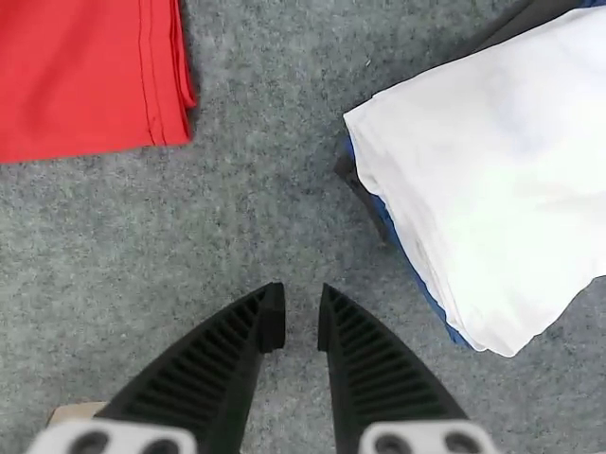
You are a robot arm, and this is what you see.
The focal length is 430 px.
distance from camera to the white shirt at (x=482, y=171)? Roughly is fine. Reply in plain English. From where the picture was taken, the white shirt at (x=482, y=171) is about 21 cm away.
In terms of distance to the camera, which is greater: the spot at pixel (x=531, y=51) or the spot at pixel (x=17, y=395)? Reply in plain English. Between the spot at pixel (x=17, y=395) and the spot at pixel (x=531, y=51), the one that lies farther from the camera is the spot at pixel (x=17, y=395).
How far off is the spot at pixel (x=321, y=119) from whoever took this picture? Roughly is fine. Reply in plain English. The depth at the spot at pixel (x=321, y=119) is 25 cm.
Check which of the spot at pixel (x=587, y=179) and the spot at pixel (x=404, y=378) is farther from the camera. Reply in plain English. Between the spot at pixel (x=587, y=179) and the spot at pixel (x=404, y=378), the object deeper in the scene is the spot at pixel (x=587, y=179).
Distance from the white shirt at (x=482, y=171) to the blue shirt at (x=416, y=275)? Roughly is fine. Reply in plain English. From the blue shirt at (x=416, y=275) to the white shirt at (x=482, y=171) it is 7 cm.
